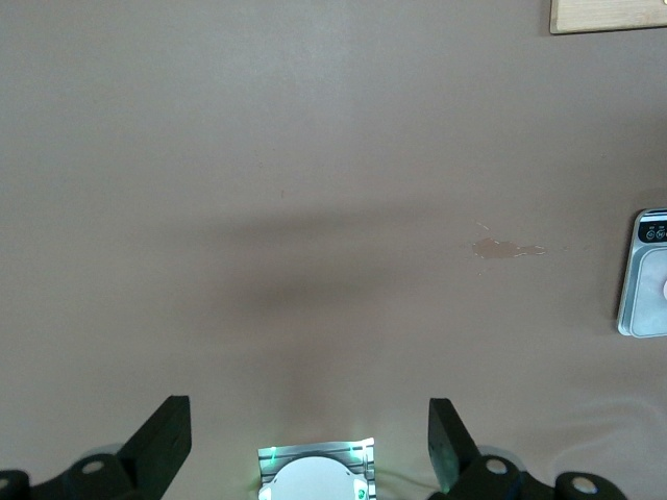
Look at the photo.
Of the spot at pixel x=71, y=26 and the spot at pixel x=297, y=455, the one in front from the camera's view is the spot at pixel x=71, y=26.
Measured from the camera, the spot at pixel x=360, y=331 is 0.616 m away.
From the viewpoint of this photo, the spot at pixel x=556, y=288 is 0.614 m away.
The range from the camera to the spot at pixel x=285, y=267 is 0.575 m.
The distance separating the spot at pixel x=556, y=288 and the spot at pixel x=71, y=26 is roughly 0.732 m.
The distance from the camera to the spot at pixel x=41, y=206 is 0.526 m.
The camera's distance to the spot at pixel x=70, y=73 comes out to 0.479 m.
